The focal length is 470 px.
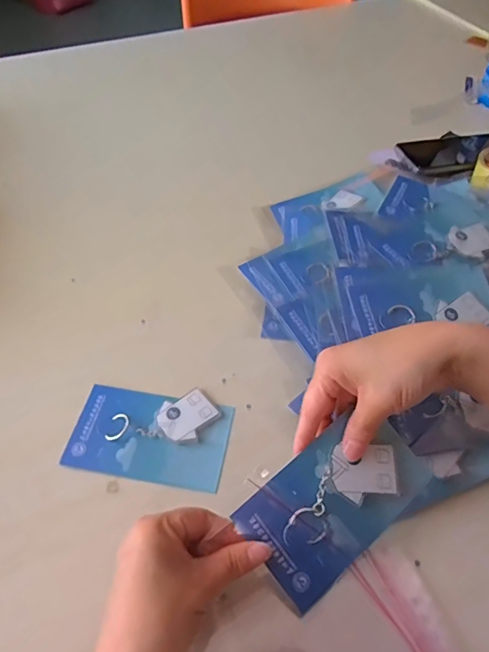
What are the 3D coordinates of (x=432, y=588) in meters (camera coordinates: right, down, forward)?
(0.132, 0.185, 0.329)

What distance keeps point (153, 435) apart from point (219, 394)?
71 millimetres

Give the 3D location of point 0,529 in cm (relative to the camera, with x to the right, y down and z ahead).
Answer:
(-19.2, 16.0, 36.7)

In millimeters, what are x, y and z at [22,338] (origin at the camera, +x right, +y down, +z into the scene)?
(-231, 13, 487)

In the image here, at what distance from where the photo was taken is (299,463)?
33.2 cm

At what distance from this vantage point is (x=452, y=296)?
42.9cm

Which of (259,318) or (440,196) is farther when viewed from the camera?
(440,196)

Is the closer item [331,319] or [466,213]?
[331,319]

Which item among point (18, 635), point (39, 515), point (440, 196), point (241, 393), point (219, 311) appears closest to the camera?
point (18, 635)

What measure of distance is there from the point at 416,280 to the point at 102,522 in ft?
1.14

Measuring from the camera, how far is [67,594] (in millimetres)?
341

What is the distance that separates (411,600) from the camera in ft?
1.06

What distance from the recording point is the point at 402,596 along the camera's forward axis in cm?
32.7

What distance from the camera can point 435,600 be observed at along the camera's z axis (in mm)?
324

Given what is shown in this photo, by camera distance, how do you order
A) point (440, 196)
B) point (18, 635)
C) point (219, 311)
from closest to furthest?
point (18, 635) < point (219, 311) < point (440, 196)

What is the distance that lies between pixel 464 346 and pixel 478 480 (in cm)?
14.4

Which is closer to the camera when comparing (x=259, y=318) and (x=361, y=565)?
(x=361, y=565)

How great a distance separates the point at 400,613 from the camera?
320 millimetres

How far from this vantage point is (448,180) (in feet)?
1.95

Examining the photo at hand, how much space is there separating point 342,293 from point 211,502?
215 millimetres

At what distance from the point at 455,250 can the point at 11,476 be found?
46.3cm

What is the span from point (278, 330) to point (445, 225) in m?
0.21

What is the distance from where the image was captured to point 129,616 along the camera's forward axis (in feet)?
0.84
